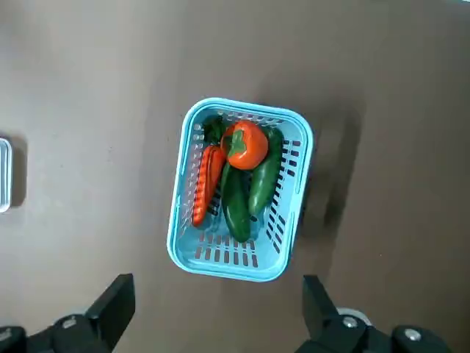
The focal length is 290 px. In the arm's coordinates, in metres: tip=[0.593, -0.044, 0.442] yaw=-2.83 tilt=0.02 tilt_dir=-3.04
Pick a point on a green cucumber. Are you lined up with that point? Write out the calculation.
Green cucumber: pixel (263, 179)
Spot straight below the gripper: (227, 181)
Gap right in the image ≈ 0.069 m
Gap up in the image ≈ 0.002 m
Image right, in the arm's axes = (cos(yaw), sin(yaw)) = (cos(-2.83), sin(-2.83)) = (-0.952, -0.307)
Image up, in the arm's axes = (-sin(yaw), cos(yaw)) = (0.307, -0.952)
Move = gap right × image right + gap up × image up = 0.069 × (-0.952, -0.307) + 0.002 × (0.307, -0.952) = (-0.065, -0.023) m
New position = tip + move = (0.593, -0.044) + (-0.065, -0.023) = (0.528, -0.067) m
Length of the move = √((-0.065)² + (-0.023)²) = 0.069 m
Lined up (within 0.02 m)? 0.069 ≥ 0.02, so no
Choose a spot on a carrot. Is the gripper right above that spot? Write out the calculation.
Carrot: pixel (213, 162)
Spot straight below the gripper: (227, 181)
Gap right in the image ≈ -0.027 m
Gap up in the image ≈ 0.038 m
Image right, in the arm's axes = (cos(yaw), sin(yaw)) = (cos(-2.83), sin(-2.83)) = (-0.952, -0.307)
Image up, in the arm's axes = (-sin(yaw), cos(yaw)) = (0.307, -0.952)
Move = gap right × image right + gap up × image up = -0.027 × (-0.952, -0.307) + 0.038 × (0.307, -0.952) = (0.037, -0.028) m
New position = tip + move = (0.593, -0.044) + (0.037, -0.028) = (0.630, -0.072) m
Length of the move = √(0.037² + (-0.028)²) = 0.046 m
Lined up (within 0.02 m)? 0.046 ≥ 0.02, so no
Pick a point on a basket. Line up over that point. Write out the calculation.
Basket: pixel (204, 249)
Spot straight below the gripper: (227, 181)
Gap right in the image ≈ -0.043 m
Gap up in the image ≈ -0.117 m
Image right, in the arm's axes = (cos(yaw), sin(yaw)) = (cos(-2.83), sin(-2.83)) = (-0.952, -0.307)
Image up, in the arm's axes = (-sin(yaw), cos(yaw)) = (0.307, -0.952)
Move = gap right × image right + gap up × image up = -0.043 × (-0.952, -0.307) + (-0.117) × (0.307, -0.952) = (0.005, 0.125) m
New position = tip + move = (0.593, -0.044) + (0.005, 0.125) = (0.598, 0.081) m
Length of the move = √(0.005² + 0.125²) = 0.125 m
Lined up to begin with (within 0.02 m)? 0.125 ≥ 0.02, so no
